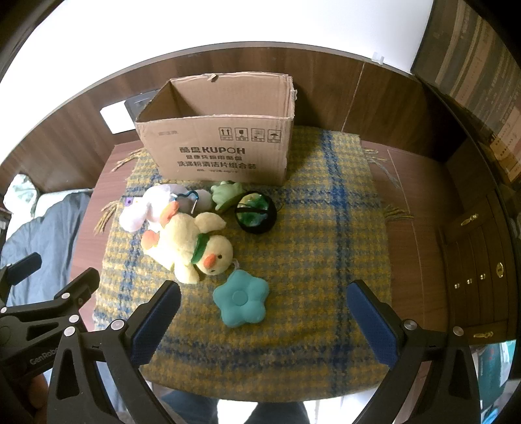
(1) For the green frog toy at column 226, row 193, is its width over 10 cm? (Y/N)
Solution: N
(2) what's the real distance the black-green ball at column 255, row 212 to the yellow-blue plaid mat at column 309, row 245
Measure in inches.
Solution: 3.9 in
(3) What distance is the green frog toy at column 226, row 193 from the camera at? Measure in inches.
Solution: 12.2 in
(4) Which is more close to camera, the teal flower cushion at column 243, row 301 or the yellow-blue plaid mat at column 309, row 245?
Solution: the teal flower cushion
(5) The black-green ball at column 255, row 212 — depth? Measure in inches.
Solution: 11.6 in
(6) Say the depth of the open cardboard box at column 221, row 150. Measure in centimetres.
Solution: 28.4 cm
